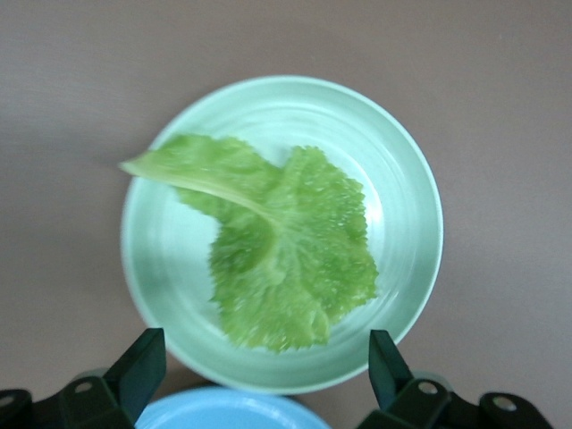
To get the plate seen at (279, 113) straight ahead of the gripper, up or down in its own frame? up
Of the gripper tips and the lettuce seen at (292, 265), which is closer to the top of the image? the lettuce seen at (292, 265)
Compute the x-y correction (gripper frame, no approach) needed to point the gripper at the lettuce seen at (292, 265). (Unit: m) right 0.013, up 0.028
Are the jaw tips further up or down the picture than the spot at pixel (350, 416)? up
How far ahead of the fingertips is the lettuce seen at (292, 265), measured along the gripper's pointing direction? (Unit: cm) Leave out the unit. 5.5
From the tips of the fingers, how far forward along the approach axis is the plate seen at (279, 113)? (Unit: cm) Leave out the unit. 6.7
